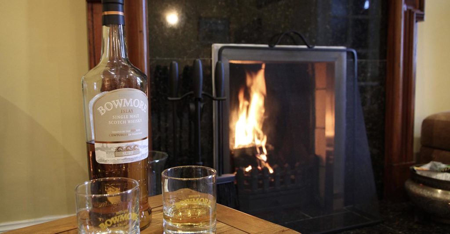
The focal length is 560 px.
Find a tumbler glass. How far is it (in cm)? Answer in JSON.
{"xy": [189, 199], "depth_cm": 82.7}
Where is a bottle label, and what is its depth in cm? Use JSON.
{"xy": [121, 125], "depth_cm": 82.9}
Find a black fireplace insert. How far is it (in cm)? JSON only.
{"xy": [295, 135], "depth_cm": 182.1}
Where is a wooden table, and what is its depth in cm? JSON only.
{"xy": [156, 226], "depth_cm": 86.3}
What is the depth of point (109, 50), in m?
0.863
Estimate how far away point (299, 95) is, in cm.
180.8
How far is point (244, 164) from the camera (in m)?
1.741
